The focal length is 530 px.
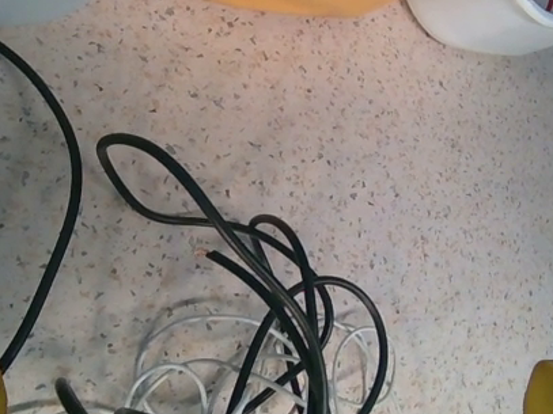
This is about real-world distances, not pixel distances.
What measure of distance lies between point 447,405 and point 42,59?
245 millimetres

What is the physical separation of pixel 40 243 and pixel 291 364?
0.104 metres

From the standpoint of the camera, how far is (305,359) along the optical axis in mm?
149

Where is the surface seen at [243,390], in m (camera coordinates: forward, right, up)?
(0.163, -0.010, -0.056)

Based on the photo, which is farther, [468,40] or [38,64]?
[468,40]

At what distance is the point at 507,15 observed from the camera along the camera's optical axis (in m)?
0.274

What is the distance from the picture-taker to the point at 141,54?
0.199 m

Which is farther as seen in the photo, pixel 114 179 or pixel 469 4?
pixel 469 4

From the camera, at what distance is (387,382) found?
0.818ft

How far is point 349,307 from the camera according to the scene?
0.800 feet

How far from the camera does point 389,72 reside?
289 mm

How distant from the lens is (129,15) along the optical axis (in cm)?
19.8

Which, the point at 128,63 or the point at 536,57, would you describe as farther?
the point at 536,57

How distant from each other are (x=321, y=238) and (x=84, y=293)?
0.108 meters

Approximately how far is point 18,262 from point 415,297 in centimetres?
18.8

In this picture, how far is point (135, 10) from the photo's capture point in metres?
0.201

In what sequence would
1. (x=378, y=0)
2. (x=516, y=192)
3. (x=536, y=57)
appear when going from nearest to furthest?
(x=378, y=0) → (x=516, y=192) → (x=536, y=57)

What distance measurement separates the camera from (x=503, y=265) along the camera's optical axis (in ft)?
1.066

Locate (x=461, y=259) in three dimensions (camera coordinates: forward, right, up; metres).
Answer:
(0.301, 0.103, -0.030)

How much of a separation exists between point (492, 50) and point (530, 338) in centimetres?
17.9

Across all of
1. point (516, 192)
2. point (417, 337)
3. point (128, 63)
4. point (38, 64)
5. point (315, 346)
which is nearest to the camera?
point (315, 346)

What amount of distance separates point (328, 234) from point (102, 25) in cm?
12.9

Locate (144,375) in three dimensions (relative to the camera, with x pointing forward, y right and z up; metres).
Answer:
(0.167, -0.042, -0.053)
